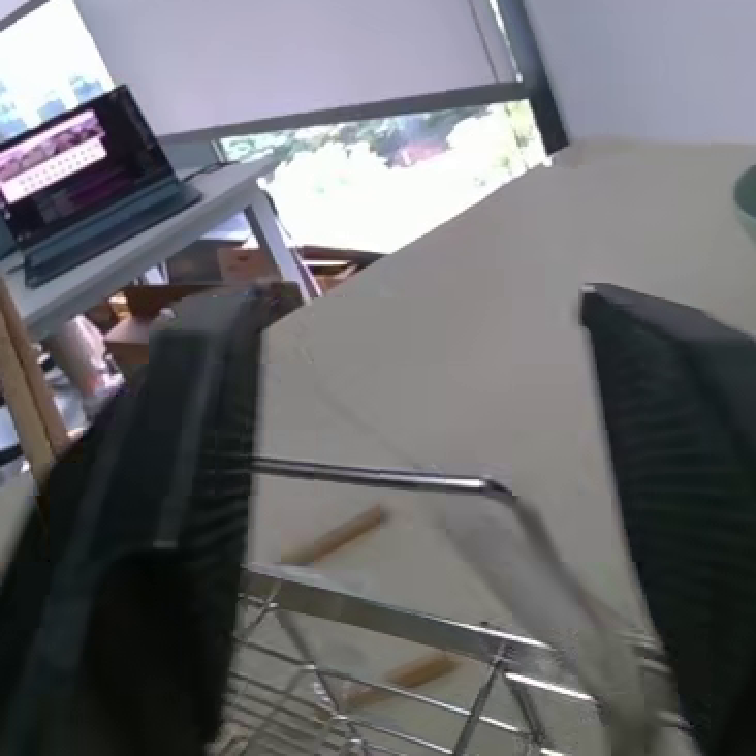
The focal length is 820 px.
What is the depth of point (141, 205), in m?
1.321
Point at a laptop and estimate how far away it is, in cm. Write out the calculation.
Location: (87, 180)
Edges: (4, 222), (159, 144)
Size in the image = √((159 - 4)² + (222 - 144)²) = 174 px
Actual size ≈ 29.0 cm
Distance = focal length × actual size / size in the image = 820 × 29.0 / 174 = 136.7 cm
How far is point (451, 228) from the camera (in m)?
0.797
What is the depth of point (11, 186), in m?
1.358
